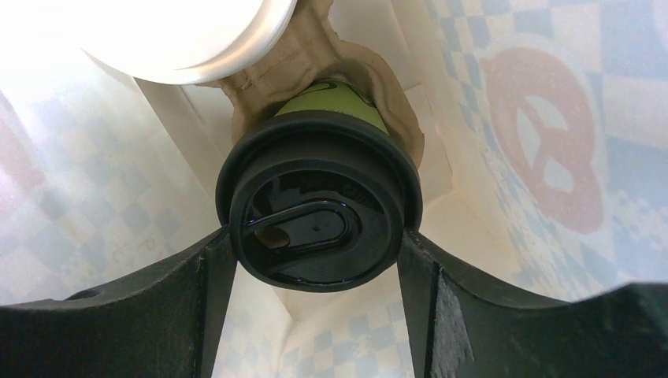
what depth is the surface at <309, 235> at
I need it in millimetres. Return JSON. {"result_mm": 146}
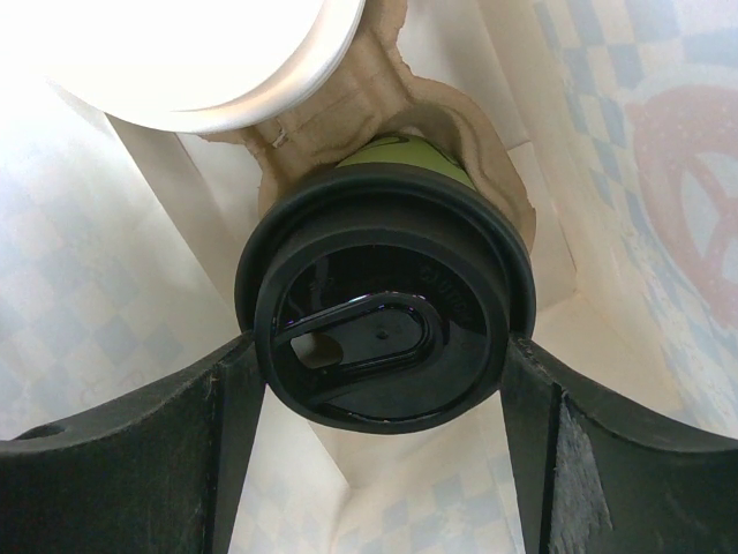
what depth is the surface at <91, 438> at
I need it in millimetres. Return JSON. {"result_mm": 72}
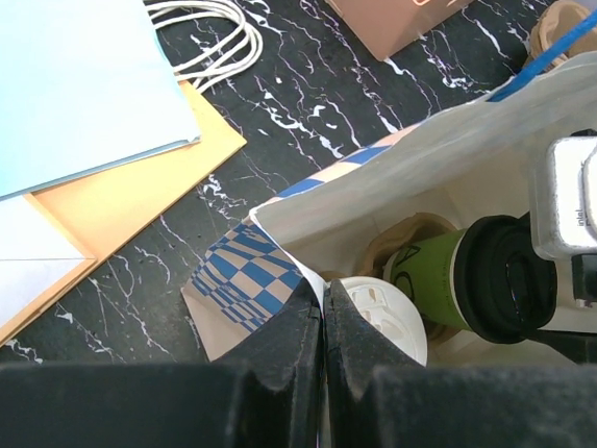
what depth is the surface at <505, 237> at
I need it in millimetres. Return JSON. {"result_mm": 294}
